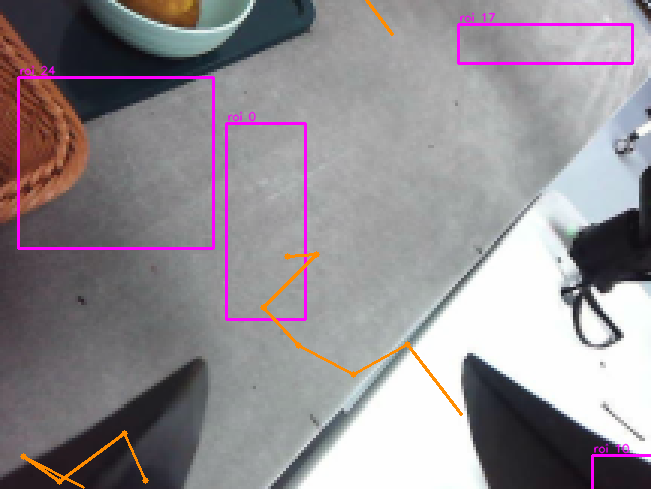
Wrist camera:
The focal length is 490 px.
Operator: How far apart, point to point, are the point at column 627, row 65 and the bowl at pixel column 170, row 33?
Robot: Estimated: 689 mm.
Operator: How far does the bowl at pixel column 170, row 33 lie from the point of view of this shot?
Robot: Around 312 mm.
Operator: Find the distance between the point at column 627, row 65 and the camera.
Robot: About 719 mm.
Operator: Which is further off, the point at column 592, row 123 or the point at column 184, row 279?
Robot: It would be the point at column 592, row 123.
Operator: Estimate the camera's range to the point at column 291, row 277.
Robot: Approximately 349 mm.
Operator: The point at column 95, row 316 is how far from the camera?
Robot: Maybe 285 mm.
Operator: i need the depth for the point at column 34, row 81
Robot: Roughly 253 mm from the viewpoint.
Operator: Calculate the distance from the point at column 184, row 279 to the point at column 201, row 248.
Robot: It's about 24 mm.
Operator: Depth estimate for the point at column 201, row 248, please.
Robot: That's 328 mm.
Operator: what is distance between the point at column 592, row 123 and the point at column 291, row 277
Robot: approx 479 mm
